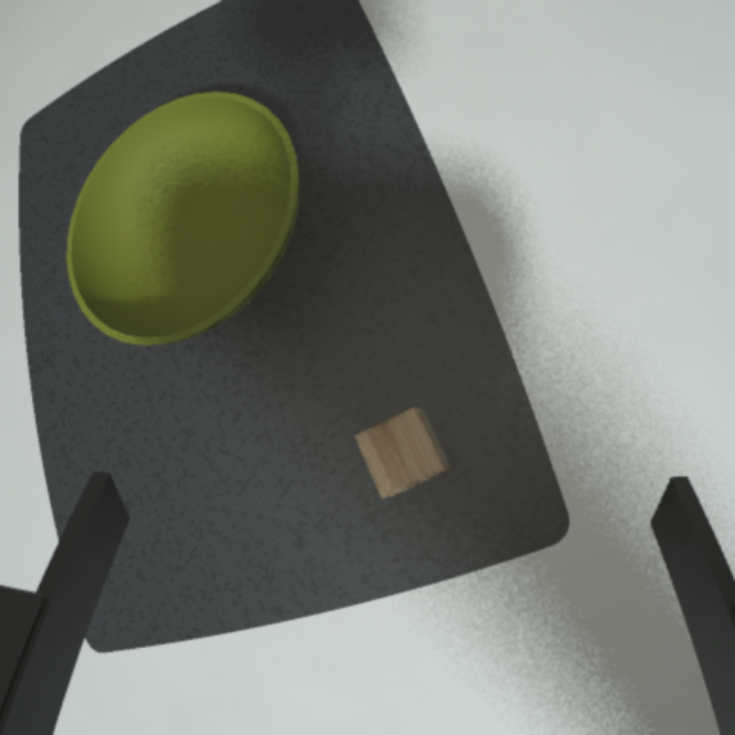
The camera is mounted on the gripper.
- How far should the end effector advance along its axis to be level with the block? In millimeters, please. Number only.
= 72
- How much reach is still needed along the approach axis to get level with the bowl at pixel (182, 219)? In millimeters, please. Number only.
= 174
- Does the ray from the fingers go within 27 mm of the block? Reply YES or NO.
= NO
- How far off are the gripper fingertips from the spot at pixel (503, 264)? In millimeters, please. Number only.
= 141
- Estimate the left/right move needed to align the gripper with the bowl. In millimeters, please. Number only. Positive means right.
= -97
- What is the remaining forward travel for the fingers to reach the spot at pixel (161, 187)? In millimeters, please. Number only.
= 186
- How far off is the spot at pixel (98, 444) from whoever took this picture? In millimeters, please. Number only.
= 243
